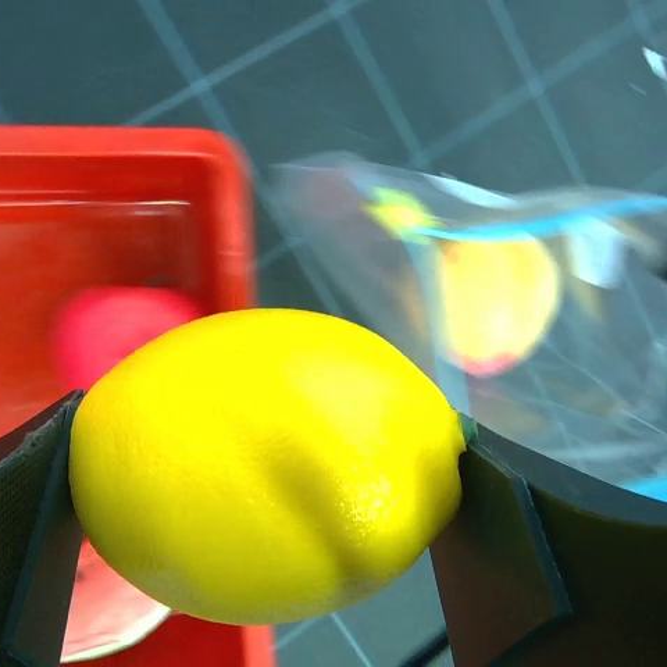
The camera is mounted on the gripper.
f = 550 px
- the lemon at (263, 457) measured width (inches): 3.0
